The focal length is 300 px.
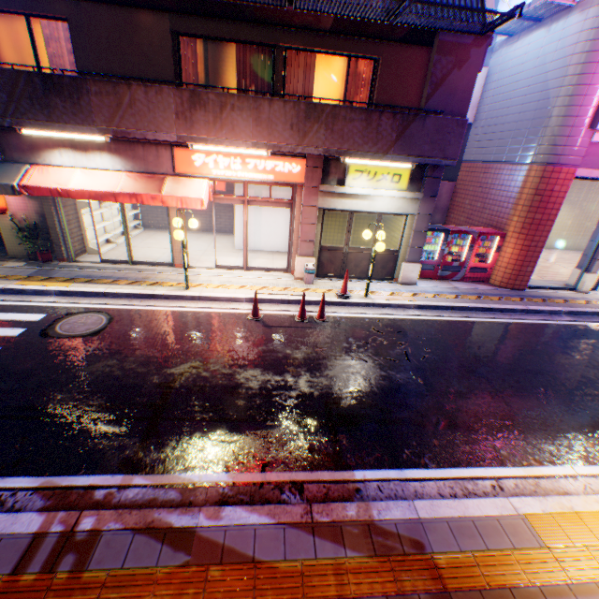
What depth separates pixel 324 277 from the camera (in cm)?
1131

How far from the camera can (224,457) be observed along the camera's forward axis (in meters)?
4.60

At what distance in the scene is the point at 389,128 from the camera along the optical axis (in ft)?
27.4

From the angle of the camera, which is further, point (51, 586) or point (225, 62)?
point (225, 62)

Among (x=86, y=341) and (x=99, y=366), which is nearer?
(x=99, y=366)

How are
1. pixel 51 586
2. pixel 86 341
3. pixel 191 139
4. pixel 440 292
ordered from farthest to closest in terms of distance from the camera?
pixel 440 292 > pixel 191 139 > pixel 86 341 > pixel 51 586

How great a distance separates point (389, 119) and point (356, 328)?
5.86m

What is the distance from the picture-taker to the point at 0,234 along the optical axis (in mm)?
12820

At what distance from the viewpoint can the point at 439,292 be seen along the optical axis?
36.2 ft

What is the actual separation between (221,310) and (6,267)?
25.1ft

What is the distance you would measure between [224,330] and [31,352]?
4.07 m

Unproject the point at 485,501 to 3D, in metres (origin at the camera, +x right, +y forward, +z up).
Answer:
(2.53, 4.09, -2.75)

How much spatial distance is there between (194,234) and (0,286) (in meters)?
8.39

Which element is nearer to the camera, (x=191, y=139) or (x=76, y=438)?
(x=76, y=438)

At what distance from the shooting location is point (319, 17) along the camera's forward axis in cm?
754

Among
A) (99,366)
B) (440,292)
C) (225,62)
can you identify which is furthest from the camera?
(440,292)

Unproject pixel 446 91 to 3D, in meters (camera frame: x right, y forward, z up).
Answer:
(4.03, 8.19, 5.69)

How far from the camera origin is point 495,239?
38.6 feet

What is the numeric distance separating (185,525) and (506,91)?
54.4 feet

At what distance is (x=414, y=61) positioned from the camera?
8836 millimetres

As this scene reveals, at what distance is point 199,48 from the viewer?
883 centimetres

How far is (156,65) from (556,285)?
55.1 ft

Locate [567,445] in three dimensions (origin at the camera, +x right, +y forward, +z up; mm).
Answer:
(4770, 5328, -2606)
